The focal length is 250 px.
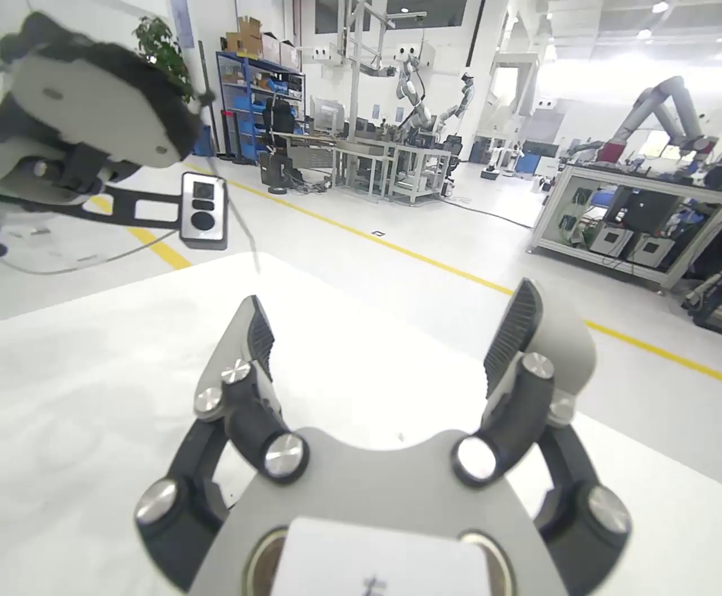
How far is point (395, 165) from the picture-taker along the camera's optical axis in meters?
3.814

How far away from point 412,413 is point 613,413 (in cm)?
138.5

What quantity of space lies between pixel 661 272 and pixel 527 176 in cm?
421.6

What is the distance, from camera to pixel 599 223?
254.5 cm

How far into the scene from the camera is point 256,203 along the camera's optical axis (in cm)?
301.2

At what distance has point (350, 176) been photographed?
4129 millimetres

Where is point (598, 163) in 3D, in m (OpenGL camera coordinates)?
(2.101, 1.123, -2.456)

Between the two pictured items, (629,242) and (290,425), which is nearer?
(290,425)

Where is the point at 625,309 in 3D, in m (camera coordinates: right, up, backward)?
(1.898, -0.243, -1.966)

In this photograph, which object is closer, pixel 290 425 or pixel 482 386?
pixel 290 425

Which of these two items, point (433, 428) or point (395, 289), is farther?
point (395, 289)

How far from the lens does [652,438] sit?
3.498ft

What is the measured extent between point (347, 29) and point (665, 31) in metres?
5.415

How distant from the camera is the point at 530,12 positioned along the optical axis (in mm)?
4888

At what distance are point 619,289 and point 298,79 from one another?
5.708 meters

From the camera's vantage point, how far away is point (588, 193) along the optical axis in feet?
8.087

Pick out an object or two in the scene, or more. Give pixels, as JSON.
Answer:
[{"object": "zip tie", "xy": [237, 215]}]

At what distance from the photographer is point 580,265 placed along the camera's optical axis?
2664 mm
